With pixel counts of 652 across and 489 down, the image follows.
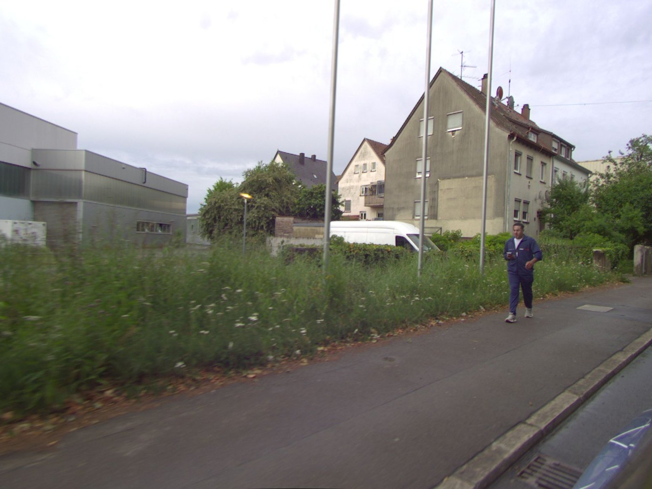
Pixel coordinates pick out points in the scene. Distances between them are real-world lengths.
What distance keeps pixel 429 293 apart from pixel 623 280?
11.5m

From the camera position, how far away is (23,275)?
4523 millimetres

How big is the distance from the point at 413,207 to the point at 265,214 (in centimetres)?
1156

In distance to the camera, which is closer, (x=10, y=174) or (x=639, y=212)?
(x=639, y=212)

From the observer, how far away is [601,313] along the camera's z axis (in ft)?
27.3

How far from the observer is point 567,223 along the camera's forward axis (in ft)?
75.8

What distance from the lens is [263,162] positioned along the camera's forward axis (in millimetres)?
41127

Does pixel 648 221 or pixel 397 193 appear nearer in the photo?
pixel 648 221

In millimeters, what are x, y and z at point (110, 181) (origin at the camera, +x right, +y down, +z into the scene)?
(-22606, -6280, 40752)

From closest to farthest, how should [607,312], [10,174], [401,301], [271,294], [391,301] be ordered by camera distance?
[271,294] < [401,301] < [391,301] < [607,312] < [10,174]

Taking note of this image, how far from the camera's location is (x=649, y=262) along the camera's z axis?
20071 millimetres

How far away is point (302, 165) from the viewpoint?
5724cm

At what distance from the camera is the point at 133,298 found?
4.44 metres

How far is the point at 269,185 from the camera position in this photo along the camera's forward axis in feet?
113

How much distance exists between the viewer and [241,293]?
550 centimetres

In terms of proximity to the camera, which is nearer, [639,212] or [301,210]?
[639,212]

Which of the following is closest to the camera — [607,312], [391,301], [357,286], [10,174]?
[391,301]

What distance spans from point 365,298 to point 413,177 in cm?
2384

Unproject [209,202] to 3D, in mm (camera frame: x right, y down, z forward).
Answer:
(-10181, -3504, 34531)

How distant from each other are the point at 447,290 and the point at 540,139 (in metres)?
26.4

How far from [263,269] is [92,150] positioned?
125 ft

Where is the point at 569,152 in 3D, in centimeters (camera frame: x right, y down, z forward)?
(1971, -726, 3442)

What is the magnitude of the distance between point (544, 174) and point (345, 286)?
91.3ft
